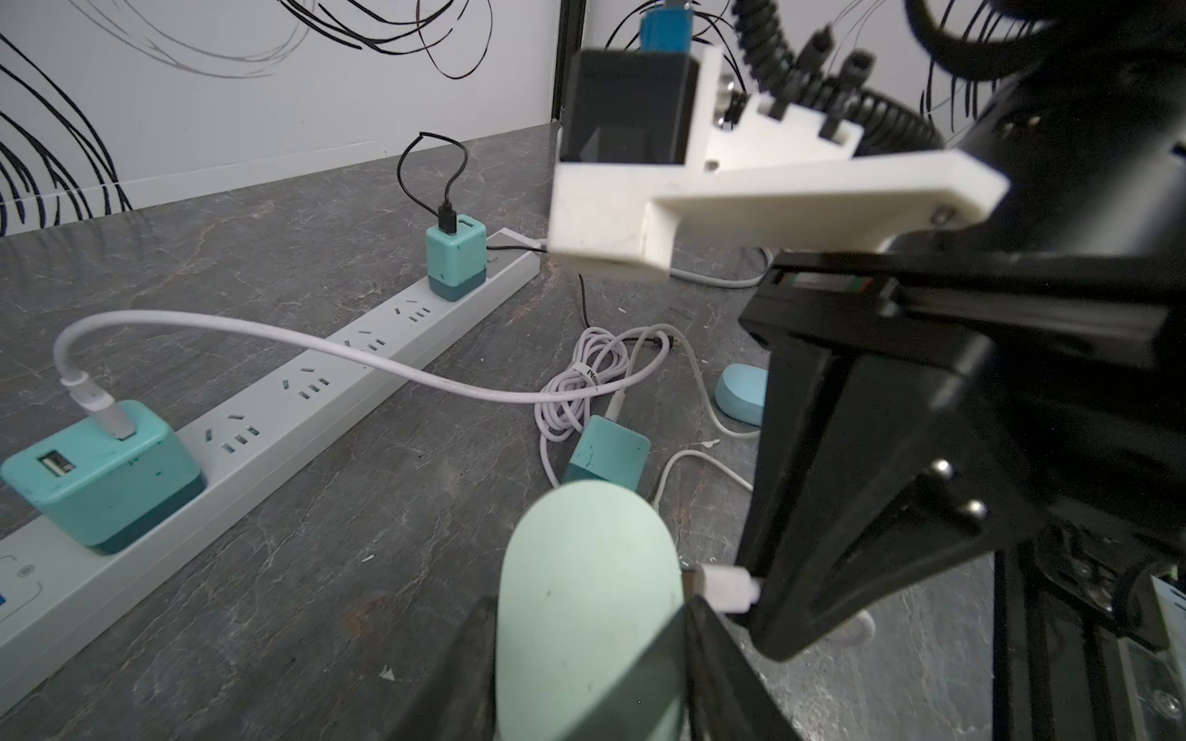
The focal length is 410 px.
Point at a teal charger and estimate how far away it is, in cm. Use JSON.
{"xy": [454, 251], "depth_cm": 28.6}
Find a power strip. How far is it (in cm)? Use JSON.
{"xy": [294, 412], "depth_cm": 23.0}
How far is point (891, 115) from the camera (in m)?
0.116
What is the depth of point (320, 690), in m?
0.178
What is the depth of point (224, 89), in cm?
41.7
